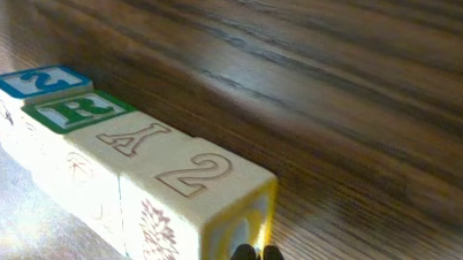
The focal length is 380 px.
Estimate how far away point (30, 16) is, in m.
0.17
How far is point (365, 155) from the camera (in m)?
0.09
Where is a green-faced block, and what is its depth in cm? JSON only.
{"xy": [83, 109], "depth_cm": 13.3}
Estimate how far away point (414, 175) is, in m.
0.08
